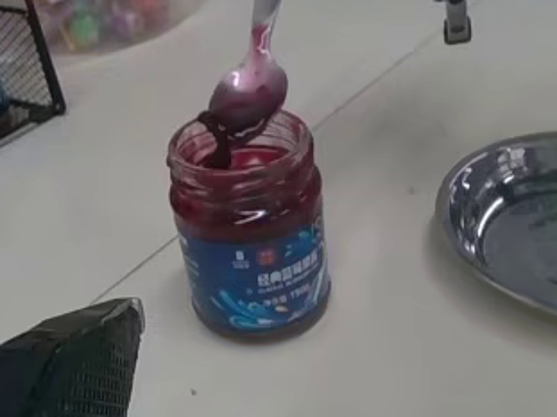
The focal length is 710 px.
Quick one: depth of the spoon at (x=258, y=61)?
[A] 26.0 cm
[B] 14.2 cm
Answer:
A
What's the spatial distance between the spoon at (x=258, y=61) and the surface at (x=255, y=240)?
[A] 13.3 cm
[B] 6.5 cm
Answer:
B
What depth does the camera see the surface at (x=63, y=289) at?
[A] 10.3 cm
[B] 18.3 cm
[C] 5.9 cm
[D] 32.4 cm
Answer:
D
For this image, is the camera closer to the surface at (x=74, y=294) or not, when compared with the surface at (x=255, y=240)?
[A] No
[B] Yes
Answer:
A
